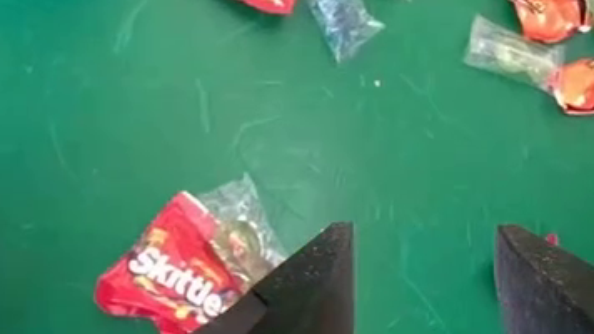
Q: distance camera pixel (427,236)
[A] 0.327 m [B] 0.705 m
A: A
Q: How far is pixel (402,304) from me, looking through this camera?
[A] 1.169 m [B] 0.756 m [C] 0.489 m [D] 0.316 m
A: D
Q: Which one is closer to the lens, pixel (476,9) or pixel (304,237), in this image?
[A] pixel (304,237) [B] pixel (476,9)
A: A
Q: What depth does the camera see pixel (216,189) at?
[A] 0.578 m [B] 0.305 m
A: B
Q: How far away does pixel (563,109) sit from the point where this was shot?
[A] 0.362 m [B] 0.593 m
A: A
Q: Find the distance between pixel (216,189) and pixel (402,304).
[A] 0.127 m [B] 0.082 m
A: A
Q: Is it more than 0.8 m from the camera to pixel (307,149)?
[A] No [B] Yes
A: A
